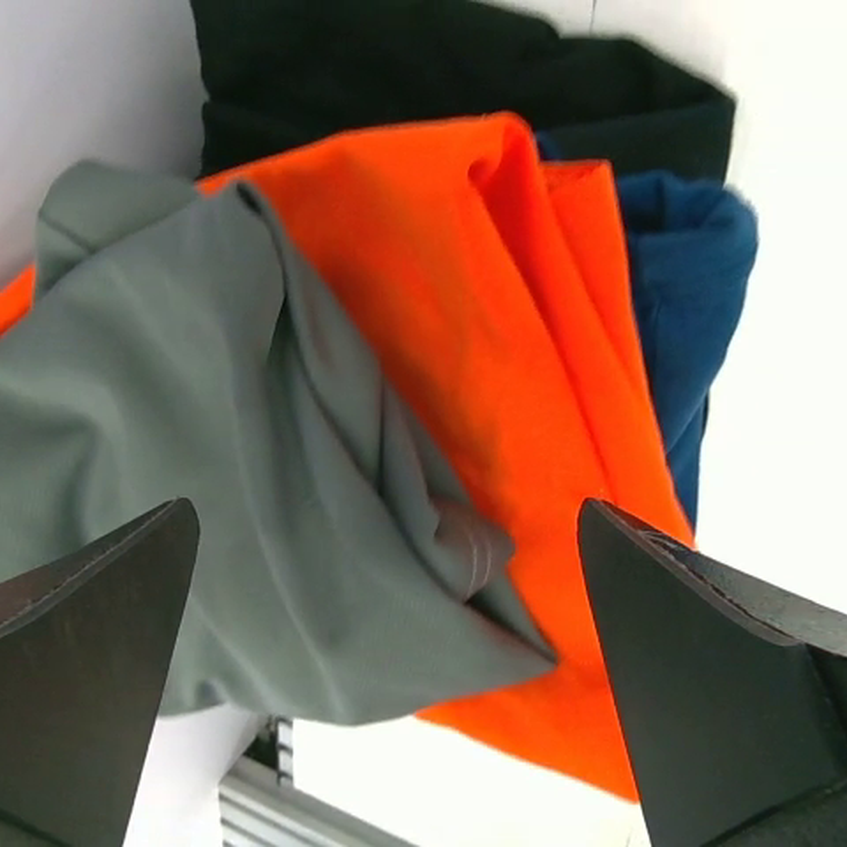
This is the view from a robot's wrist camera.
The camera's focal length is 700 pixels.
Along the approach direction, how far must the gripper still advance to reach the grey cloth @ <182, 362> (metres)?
0.057
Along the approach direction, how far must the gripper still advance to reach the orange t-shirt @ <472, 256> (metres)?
0.060
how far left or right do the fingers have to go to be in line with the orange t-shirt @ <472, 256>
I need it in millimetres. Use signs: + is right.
+21
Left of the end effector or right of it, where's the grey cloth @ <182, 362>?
left
